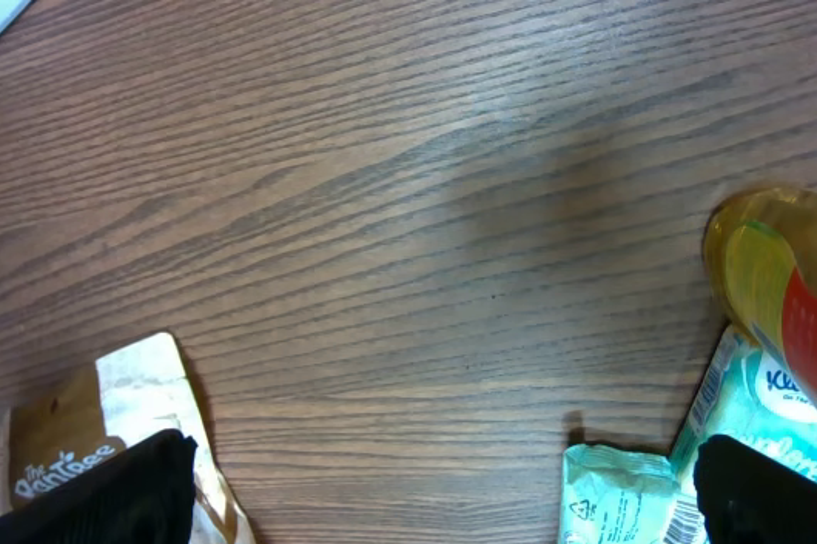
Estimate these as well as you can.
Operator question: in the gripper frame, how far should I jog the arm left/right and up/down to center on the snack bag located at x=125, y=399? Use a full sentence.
The alignment correction needed for the snack bag located at x=125, y=399 in gripper coordinates is 192 mm to the left and 112 mm down.
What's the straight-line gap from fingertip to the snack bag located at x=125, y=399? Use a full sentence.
The separation between the fingertips and the snack bag located at x=125, y=399 measures 271 mm.
